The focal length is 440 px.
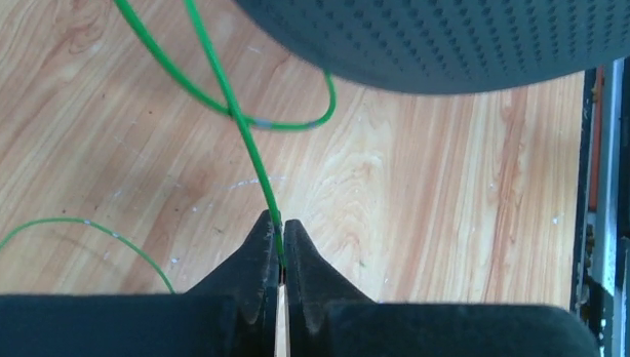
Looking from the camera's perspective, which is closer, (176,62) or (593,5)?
(593,5)

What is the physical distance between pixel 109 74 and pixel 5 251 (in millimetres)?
108

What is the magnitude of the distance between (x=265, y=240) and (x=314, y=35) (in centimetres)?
5.3

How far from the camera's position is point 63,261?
8.07 inches

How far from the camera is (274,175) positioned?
263 mm

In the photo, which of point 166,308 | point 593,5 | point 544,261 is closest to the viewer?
point 166,308

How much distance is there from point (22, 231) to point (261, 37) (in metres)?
0.182

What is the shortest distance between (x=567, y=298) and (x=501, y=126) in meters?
0.131

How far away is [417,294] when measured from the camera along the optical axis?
0.899 feet

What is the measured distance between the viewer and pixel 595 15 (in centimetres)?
11.8

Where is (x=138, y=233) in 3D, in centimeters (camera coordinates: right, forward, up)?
(-9.1, 22.3, -2.8)

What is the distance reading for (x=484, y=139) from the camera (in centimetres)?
33.9

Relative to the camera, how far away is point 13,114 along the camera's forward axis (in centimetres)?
21.7

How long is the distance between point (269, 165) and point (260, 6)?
0.595ft

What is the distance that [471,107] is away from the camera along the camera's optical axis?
1.133 feet

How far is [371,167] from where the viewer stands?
0.956 feet

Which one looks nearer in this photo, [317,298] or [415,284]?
[317,298]

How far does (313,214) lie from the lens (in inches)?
10.42

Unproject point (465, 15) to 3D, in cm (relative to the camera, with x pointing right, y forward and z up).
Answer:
(3.5, 10.4, 3.8)

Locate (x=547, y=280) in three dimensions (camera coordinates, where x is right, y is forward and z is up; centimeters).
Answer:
(16.0, 31.7, -7.1)

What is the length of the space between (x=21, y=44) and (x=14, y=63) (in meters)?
0.012

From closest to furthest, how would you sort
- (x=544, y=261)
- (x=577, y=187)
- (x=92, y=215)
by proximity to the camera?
(x=92, y=215)
(x=544, y=261)
(x=577, y=187)
